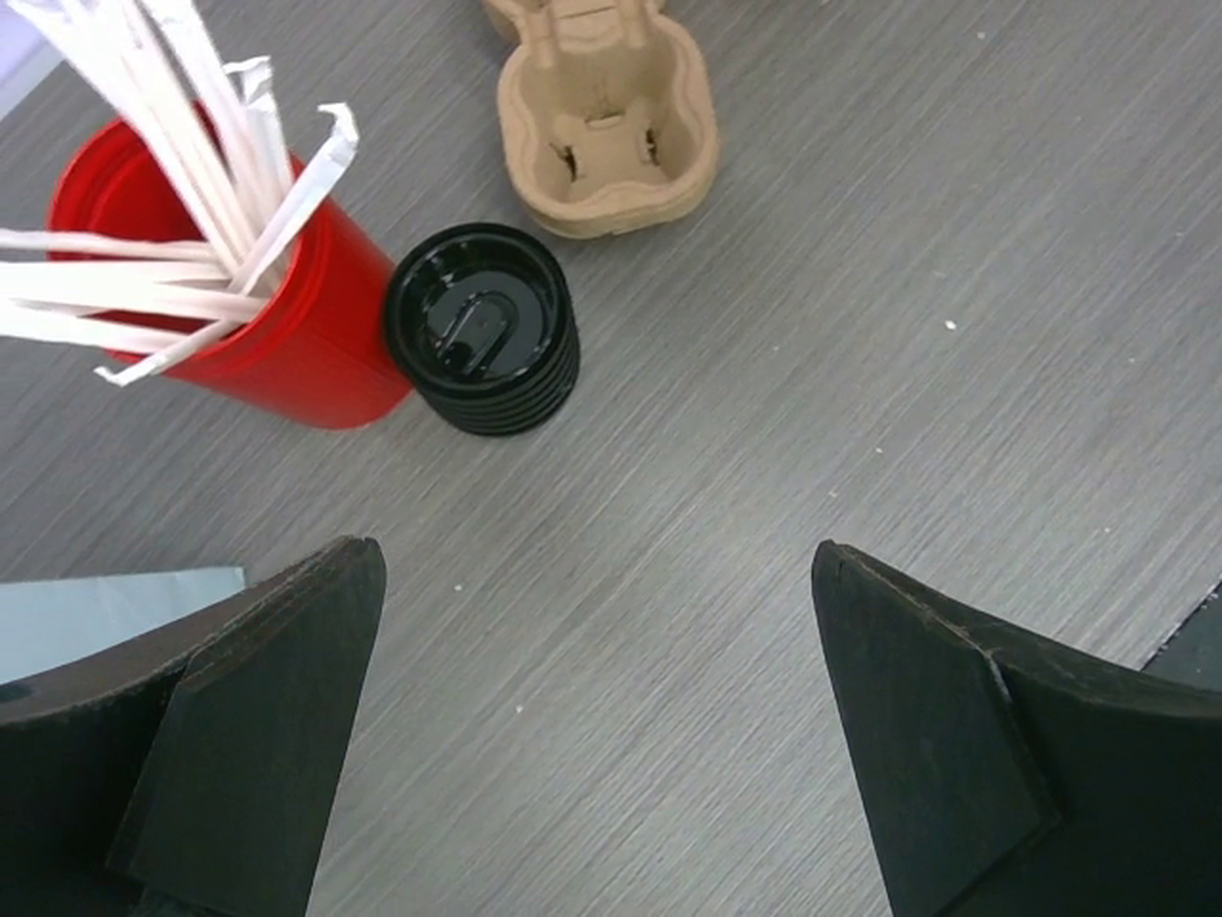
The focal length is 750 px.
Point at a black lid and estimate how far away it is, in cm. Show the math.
Pixel: (482, 329)
Edge pixels: (459, 225), (501, 433)
Size in pixels = √((501 − 459)² + (433 − 225)²) = 212 px
Physical size ≈ 10.2 cm
Depth = focal length × physical size ÷ size in pixels = 750 × 10.2 ÷ 212 = 36.1 cm
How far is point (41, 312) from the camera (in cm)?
26.0
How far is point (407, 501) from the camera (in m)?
0.419
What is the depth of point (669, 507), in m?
0.409
